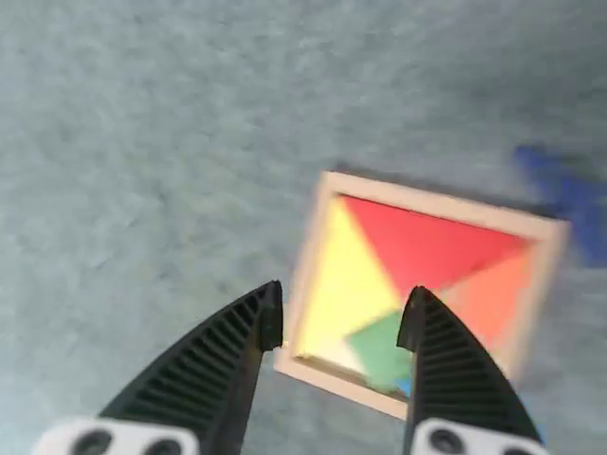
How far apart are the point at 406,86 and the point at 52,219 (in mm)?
270

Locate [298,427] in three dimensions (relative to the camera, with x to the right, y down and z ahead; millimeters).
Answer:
(-9, 124, 266)

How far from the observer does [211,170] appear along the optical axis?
10.62 inches

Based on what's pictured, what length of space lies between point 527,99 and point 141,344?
28.5 centimetres

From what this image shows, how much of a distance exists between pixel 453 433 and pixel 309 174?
188mm

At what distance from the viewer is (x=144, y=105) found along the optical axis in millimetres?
282

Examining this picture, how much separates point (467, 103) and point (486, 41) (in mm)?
30

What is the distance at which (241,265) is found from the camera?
0.883 ft

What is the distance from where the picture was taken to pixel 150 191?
0.29m

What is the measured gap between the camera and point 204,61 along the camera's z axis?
26.4cm

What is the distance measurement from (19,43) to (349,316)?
12.26 inches

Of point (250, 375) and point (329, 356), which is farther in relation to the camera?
point (329, 356)

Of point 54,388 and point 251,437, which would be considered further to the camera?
point 54,388

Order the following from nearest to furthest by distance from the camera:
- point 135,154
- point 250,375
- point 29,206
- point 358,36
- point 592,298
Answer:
1. point 250,375
2. point 592,298
3. point 358,36
4. point 135,154
5. point 29,206

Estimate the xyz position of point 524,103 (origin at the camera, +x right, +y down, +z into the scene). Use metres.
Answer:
(0.102, -0.060, 0.207)

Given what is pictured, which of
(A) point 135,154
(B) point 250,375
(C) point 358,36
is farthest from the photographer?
(A) point 135,154

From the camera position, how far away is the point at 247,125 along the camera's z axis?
0.26m

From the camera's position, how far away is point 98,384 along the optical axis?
0.33m

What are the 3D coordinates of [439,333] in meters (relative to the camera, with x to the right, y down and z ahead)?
(0.031, 0.026, 0.105)

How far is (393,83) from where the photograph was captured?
227 millimetres

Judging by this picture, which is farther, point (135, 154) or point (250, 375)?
point (135, 154)

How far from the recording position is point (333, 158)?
24.2 cm
